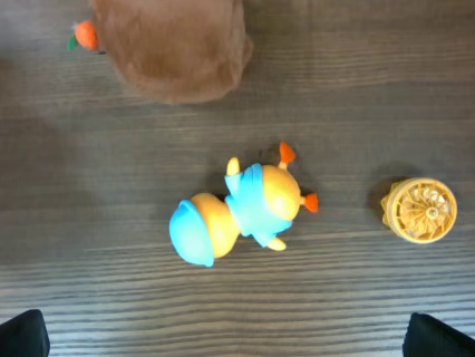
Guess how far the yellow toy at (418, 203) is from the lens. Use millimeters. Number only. 275
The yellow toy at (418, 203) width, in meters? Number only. 0.054
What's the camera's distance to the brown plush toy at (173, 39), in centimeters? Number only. 21.1
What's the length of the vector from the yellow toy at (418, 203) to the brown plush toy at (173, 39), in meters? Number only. 0.212
